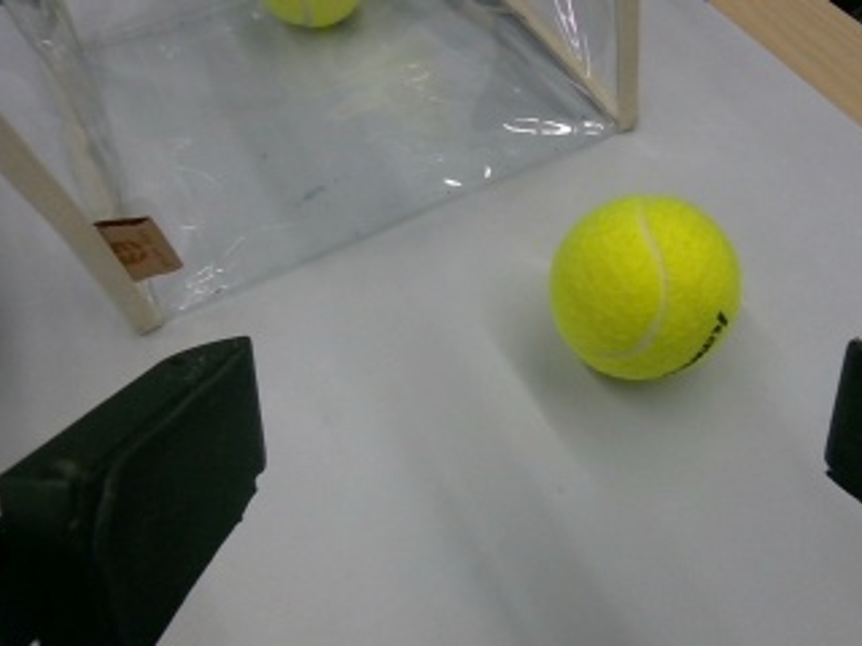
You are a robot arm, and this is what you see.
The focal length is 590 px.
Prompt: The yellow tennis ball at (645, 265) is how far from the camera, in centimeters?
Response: 18.3 cm.

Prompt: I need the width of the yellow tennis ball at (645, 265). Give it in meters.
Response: 0.062 m.

